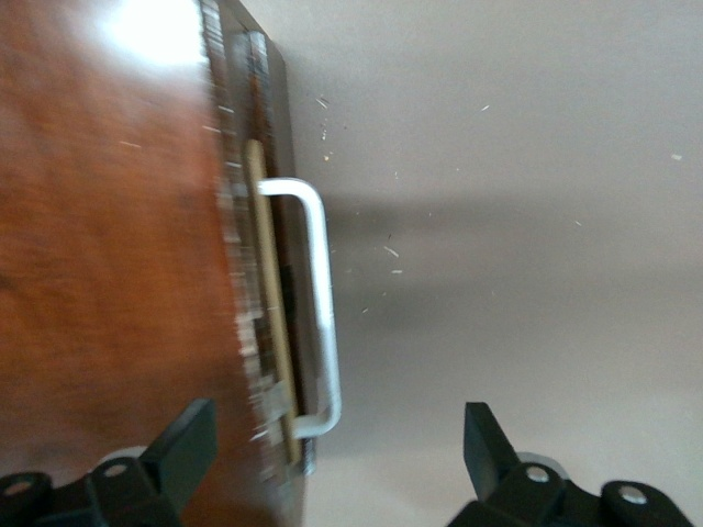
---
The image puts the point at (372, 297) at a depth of 421 millimetres.
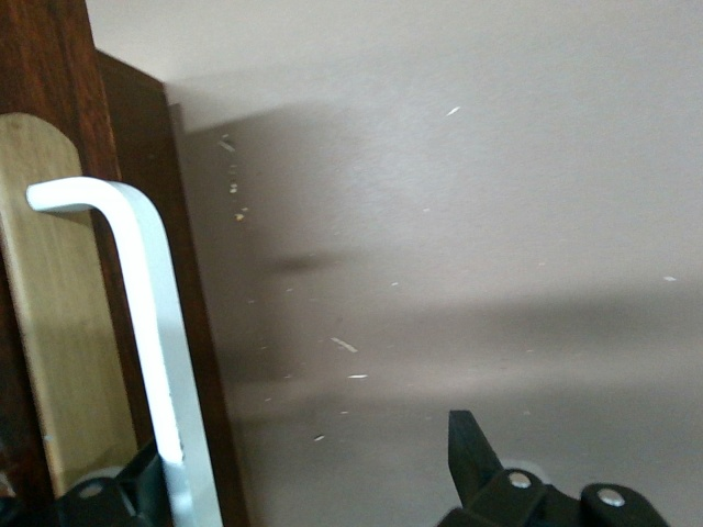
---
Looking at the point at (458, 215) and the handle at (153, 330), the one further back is the point at (458, 215).
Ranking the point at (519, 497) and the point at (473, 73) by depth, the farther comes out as the point at (473, 73).
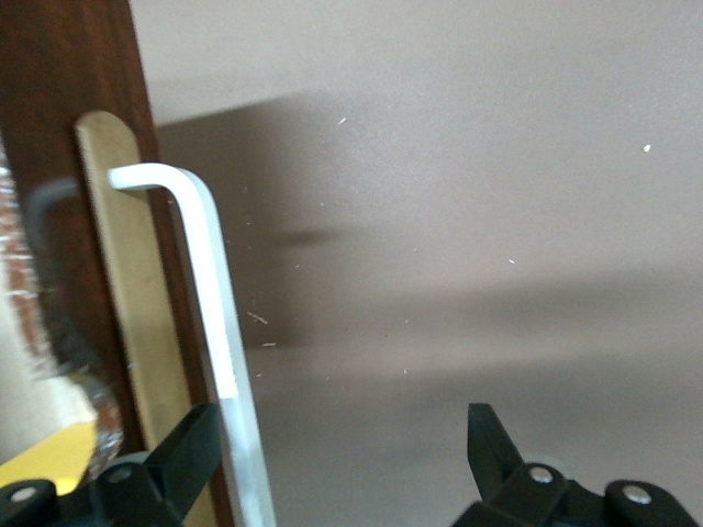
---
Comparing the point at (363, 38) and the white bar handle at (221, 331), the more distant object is the point at (363, 38).
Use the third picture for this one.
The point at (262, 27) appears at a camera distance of 279 millimetres.
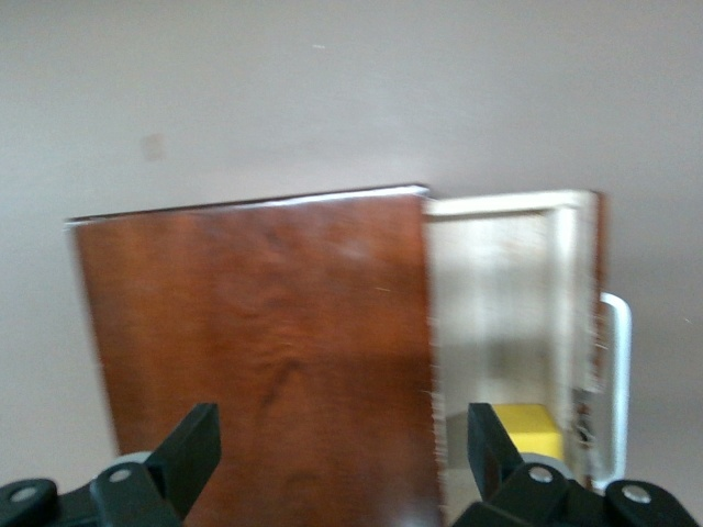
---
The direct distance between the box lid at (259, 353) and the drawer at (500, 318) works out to 215 millimetres.
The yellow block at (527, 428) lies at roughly 344 millimetres from the camera.
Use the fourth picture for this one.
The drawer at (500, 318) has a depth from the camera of 384 millimetres.
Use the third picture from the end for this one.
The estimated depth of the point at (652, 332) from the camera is 223 millimetres.
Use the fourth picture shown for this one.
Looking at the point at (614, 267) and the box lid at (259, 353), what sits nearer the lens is the box lid at (259, 353).
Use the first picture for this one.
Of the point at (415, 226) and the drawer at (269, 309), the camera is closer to the drawer at (269, 309).
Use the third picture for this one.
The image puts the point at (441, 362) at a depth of 295 millimetres.
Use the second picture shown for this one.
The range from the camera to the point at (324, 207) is 255 millimetres.
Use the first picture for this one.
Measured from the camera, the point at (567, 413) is 485 millimetres away.
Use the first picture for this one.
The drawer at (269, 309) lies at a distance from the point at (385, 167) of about 205 millimetres.
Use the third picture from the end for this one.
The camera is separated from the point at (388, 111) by 240 millimetres.
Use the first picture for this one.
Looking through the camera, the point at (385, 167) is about 377 millimetres away.
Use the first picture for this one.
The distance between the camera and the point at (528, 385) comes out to 468 millimetres.
